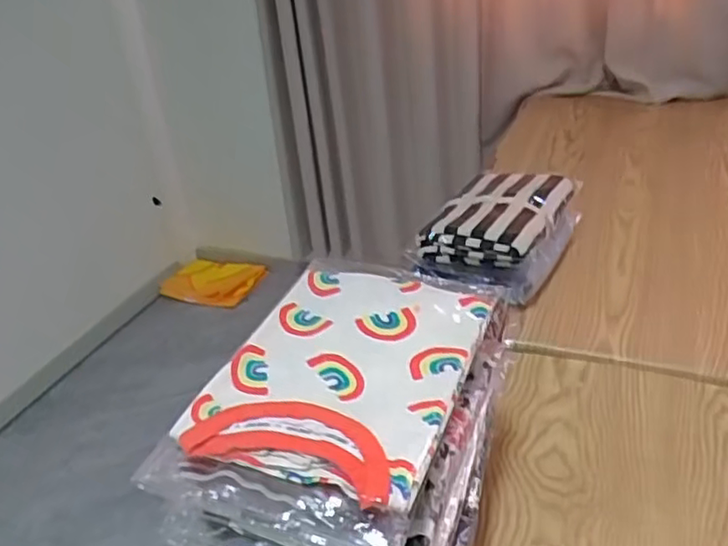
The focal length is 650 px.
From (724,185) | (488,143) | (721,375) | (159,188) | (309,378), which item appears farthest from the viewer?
(159,188)

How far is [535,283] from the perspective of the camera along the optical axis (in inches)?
38.13

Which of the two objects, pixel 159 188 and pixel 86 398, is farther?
pixel 159 188

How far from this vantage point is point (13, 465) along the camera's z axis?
190.0 cm

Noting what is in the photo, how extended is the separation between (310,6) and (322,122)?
36.6 centimetres

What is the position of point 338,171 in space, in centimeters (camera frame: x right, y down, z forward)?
(-8.7, -34.5, 222.3)

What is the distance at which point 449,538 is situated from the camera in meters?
0.511

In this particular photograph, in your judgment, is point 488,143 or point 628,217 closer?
point 628,217

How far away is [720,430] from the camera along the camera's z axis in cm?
74.8

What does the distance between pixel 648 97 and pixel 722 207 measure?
2.559 ft

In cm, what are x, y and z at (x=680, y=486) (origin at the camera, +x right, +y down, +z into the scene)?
(32.8, 22.1, 67.7)

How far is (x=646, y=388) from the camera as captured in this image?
0.810 metres

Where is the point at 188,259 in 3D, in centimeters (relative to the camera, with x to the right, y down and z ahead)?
(-72.8, -5.7, 271.9)

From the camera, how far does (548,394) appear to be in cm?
81.9

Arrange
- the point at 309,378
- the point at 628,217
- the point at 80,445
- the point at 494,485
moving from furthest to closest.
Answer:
the point at 80,445
the point at 628,217
the point at 494,485
the point at 309,378

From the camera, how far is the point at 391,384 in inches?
20.79

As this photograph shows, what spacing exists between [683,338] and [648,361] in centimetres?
33.7

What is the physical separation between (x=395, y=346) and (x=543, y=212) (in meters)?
0.544

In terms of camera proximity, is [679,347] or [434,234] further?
[679,347]

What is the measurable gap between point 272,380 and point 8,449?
1.796 metres

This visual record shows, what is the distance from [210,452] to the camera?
0.482 m

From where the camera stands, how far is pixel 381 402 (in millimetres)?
510

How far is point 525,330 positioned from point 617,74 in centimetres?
127.2
